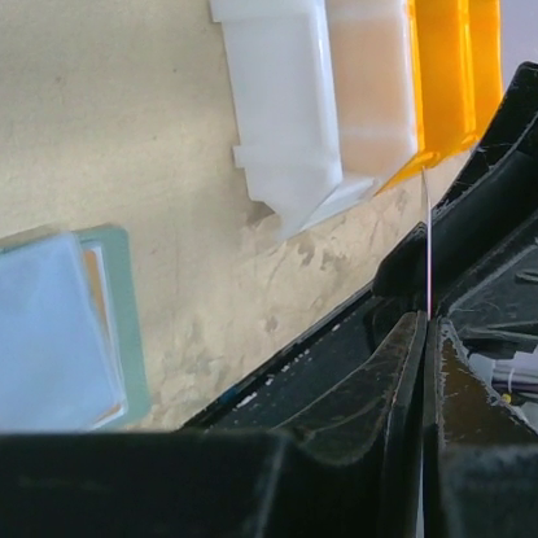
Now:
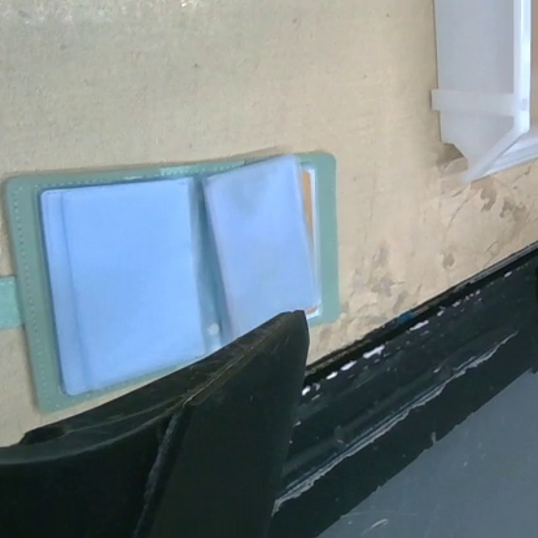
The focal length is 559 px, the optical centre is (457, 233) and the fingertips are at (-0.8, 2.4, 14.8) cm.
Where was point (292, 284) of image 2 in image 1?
[81, 384]
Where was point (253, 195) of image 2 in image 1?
[17, 287]
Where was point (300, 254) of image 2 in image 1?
[90, 347]
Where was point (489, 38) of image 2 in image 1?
[291, 91]
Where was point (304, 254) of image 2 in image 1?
[95, 346]
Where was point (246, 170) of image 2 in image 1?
[5, 259]
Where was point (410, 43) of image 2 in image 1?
[203, 99]
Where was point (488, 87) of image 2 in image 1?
[295, 140]
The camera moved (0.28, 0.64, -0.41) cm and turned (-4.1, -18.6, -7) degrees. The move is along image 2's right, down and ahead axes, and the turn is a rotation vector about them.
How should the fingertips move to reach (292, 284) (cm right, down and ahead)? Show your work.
In image 1: (81, 384)
Lens distortion: small, but the shift is too small to rely on once the turn is undone
Depth ~ 31.8 cm
Right of the camera = (x - centre x) * depth / focal length = (292 - 457) * 31.8 / 559 = -9.4 cm
Down from the camera = (y - centre y) * depth / focal length = (284 - 233) * 31.8 / 559 = 2.9 cm
Offset = (right, down, depth) - fingertips = (-9.4, 2.9, 31.8) - (-0.8, 2.4, 14.8) = (-8.6, 0.5, 17.0) cm
Between the fingers? no
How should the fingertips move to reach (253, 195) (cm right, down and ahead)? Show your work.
In image 1: (17, 287)
Lens distortion: small, but the shift is too small to rely on once the turn is undone
Depth ~ 29.1 cm
Right of the camera = (x - centre x) * depth / focal length = (253 - 457) * 29.1 / 559 = -10.6 cm
Down from the camera = (y - centre y) * depth / focal length = (195 - 233) * 29.1 / 559 = -2.0 cm
Offset = (right, down, depth) - fingertips = (-10.6, -2.0, 29.1) - (-0.8, 2.4, 14.8) = (-9.8, -4.4, 14.3) cm
Between the fingers? no
